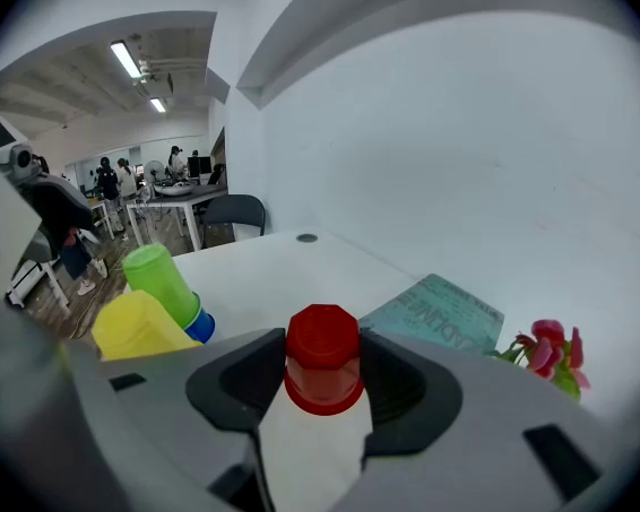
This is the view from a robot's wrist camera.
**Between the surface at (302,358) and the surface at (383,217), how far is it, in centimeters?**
37.8 centimeters

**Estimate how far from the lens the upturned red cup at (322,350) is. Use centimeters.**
9.2 centimeters

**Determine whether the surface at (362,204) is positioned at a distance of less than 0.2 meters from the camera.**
no

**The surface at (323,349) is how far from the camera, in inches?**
3.6 inches

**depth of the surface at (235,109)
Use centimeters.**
77.8 centimeters

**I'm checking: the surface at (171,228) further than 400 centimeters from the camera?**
no

